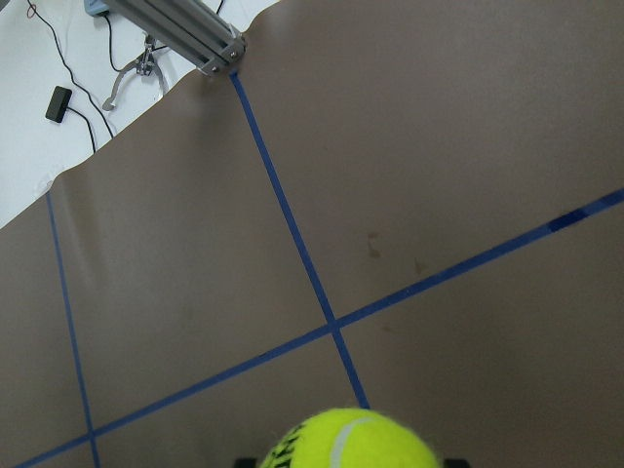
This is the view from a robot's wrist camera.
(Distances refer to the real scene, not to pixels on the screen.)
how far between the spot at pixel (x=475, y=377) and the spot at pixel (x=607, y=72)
30.4 cm
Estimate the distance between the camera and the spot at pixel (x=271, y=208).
55.0 cm
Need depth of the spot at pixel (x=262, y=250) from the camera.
54.9 cm
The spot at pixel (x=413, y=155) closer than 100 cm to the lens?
Yes
